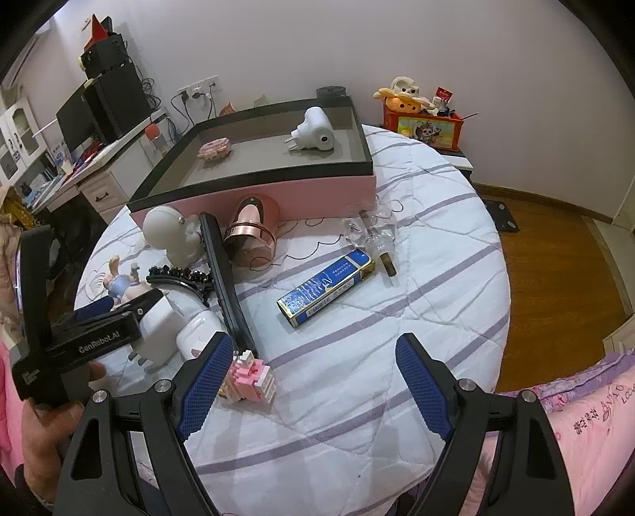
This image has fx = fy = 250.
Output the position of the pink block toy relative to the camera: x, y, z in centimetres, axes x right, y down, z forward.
(-3.7, 6.1, 13.0)
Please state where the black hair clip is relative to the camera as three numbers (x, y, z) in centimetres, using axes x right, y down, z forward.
(-12.9, 0.6, 21.1)
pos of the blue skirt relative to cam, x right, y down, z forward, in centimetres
(-18.7, 1.2, 18.8)
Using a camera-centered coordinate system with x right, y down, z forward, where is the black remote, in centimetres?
(-6.4, 0.1, 17.0)
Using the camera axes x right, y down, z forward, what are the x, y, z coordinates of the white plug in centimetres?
(0.1, -18.4, 28.3)
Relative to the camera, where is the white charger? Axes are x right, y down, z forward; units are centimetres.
(-12.1, 4.8, 16.0)
